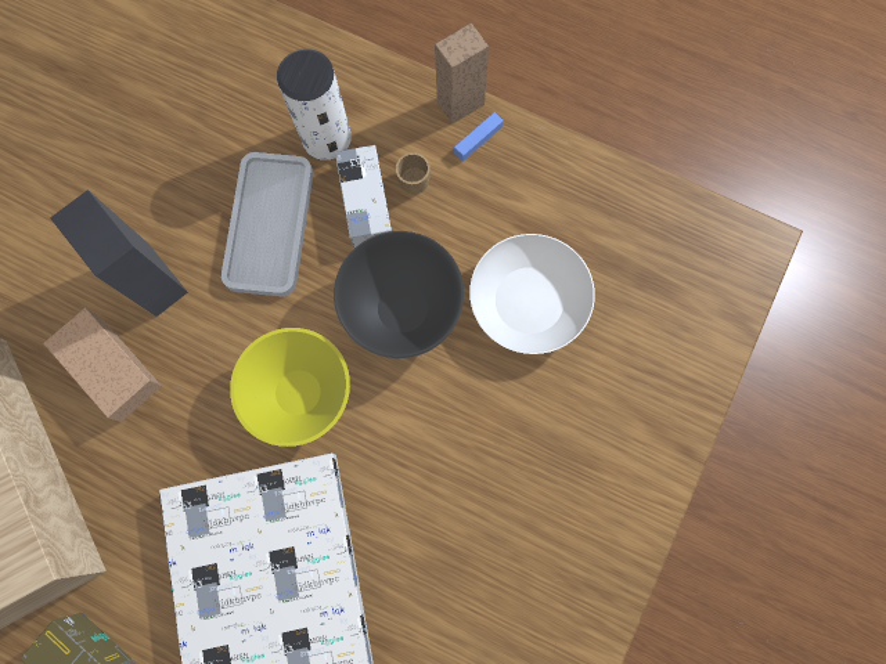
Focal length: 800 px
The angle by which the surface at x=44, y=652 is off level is 0°.
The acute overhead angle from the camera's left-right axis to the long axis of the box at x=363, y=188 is 79°.
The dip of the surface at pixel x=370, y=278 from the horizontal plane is 45°.
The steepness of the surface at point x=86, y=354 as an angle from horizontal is 0°.
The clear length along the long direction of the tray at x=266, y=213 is 14 centimeters.
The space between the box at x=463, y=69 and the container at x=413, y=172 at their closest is 6 centimeters.
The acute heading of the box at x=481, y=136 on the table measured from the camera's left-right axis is 43°.
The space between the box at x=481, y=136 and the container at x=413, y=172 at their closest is 4 centimeters.
